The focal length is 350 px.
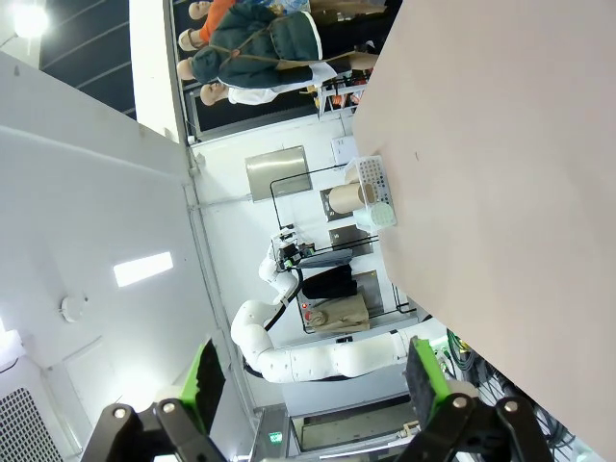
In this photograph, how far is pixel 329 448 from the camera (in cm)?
427.0

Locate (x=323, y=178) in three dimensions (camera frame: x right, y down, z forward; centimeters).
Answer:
(13.5, -77.2, 422.1)

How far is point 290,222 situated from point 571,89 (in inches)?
160.76

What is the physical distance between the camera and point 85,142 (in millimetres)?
2164

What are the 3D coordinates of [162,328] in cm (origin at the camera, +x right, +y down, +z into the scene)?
(-134.7, 77.9, 285.4)

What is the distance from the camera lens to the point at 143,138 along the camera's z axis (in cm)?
318.7

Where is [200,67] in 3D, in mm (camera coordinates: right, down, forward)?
(-638, -988, 1743)

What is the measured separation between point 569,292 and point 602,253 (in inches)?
2.64

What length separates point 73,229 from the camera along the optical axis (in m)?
1.959

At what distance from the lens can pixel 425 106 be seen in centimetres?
52.3

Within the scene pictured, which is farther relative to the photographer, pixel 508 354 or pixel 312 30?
pixel 312 30

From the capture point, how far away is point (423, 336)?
1047 mm

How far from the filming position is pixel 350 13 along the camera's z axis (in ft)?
6.619

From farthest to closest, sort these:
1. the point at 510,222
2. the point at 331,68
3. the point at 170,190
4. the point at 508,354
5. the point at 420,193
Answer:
the point at 170,190, the point at 331,68, the point at 420,193, the point at 508,354, the point at 510,222

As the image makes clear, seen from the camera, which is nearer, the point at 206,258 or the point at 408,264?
the point at 408,264

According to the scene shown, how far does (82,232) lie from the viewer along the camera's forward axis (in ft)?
6.711

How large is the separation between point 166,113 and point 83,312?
2899 millimetres

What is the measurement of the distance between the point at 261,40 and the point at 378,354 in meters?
1.760

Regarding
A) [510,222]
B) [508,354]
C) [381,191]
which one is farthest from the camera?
[381,191]

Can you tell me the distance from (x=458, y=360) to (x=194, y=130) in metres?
4.271

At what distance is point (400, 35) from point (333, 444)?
16.383 feet

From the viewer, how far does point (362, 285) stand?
4284 mm

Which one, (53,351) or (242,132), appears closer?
(53,351)
